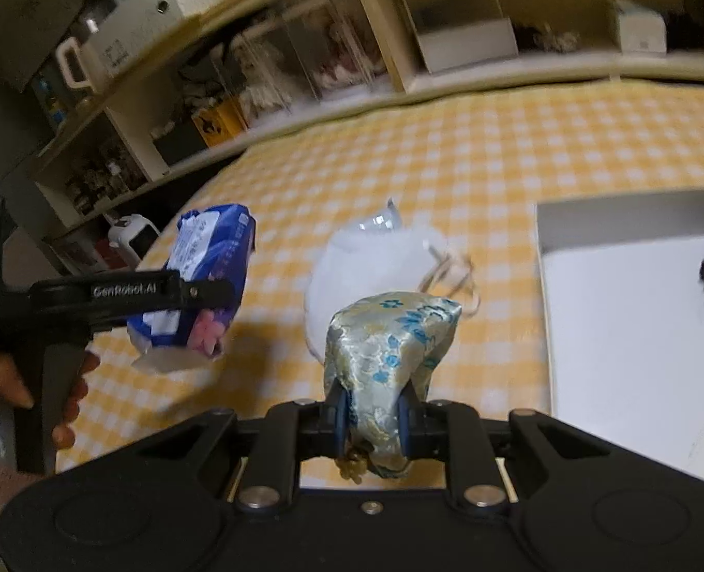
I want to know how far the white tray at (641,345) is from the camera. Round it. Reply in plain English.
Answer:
The white tray at (641,345) sits 21 cm from the camera.
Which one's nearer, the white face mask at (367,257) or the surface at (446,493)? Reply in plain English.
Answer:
Comparing the white face mask at (367,257) with the surface at (446,493), the nearer to the camera is the surface at (446,493).
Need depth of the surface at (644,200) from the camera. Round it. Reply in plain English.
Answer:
The distance from the camera to the surface at (644,200) is 24 cm.
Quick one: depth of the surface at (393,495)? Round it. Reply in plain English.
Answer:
From the viewpoint of this photo, the surface at (393,495) is 6 cm away.
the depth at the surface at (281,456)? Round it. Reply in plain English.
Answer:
The estimated depth of the surface at (281,456) from the camera is 7 cm.
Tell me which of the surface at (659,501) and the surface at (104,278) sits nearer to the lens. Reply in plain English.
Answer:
Of the surface at (659,501) and the surface at (104,278), the one in front from the camera's view is the surface at (659,501).
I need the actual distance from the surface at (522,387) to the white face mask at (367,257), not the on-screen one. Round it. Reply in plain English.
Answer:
The segment joining the surface at (522,387) and the white face mask at (367,257) has a length of 18 cm.
